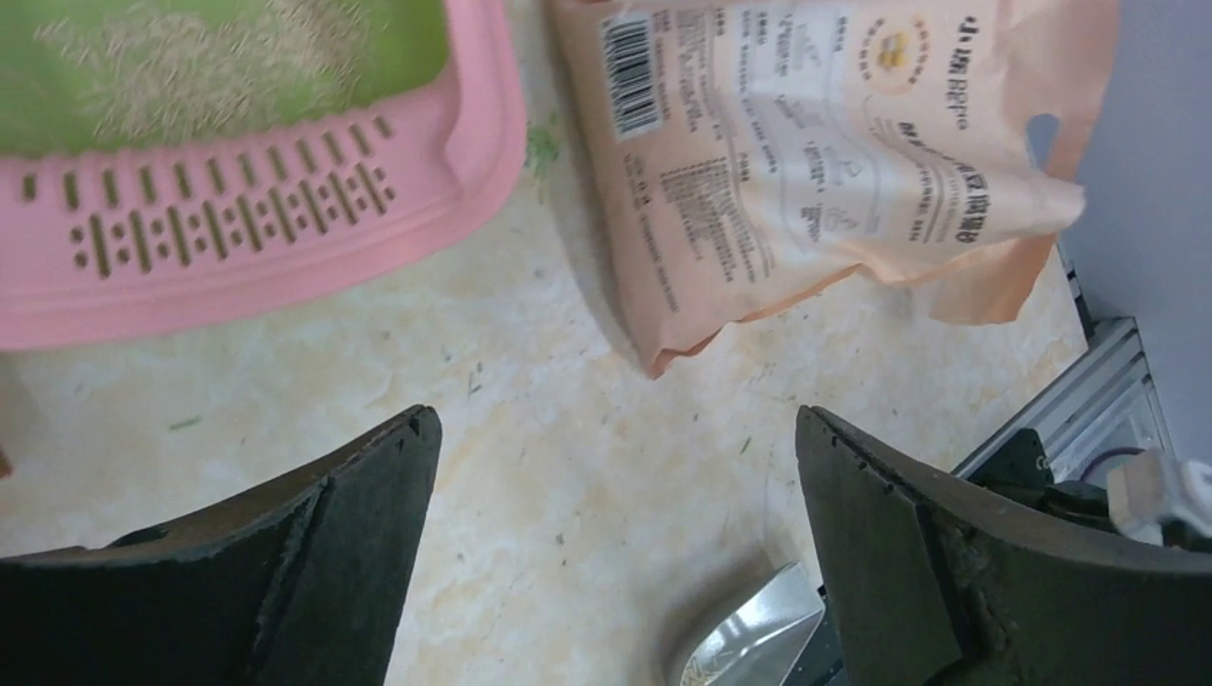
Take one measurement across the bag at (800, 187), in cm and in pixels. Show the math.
Physical size ≈ 27.3 cm
Endpoints: (598, 187), (1079, 187)
Size in pixels = 1079 - 598 = 481 px
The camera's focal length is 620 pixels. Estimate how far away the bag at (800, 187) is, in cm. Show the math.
Depth = focal length * physical size / size in pixels = 620 * 27.3 / 481 = 35.2 cm
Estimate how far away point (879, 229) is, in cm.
36.7
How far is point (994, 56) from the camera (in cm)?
39.3
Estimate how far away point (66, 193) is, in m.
0.236
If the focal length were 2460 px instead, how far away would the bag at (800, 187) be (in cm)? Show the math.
Depth = focal length * physical size / size in pixels = 2460 * 27.3 / 481 = 139.6 cm
